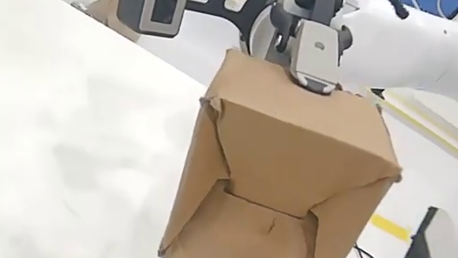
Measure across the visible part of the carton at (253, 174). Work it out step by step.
Actual span ≈ 7.6 cm
Endpoints: (188, 150), (369, 217)
Span in the image = √((369 - 188)² + (217 - 150)²) = 193 px
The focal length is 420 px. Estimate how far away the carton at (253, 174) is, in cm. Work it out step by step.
Distance = focal length · actual span / span in the image = 420 · 7.6 / 193 = 16.5 cm
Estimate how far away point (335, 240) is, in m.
0.177
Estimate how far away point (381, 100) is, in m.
3.400
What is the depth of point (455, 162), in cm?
334.8
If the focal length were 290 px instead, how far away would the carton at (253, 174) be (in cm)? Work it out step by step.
Distance = focal length · actual span / span in the image = 290 · 7.6 / 193 = 11.4 cm
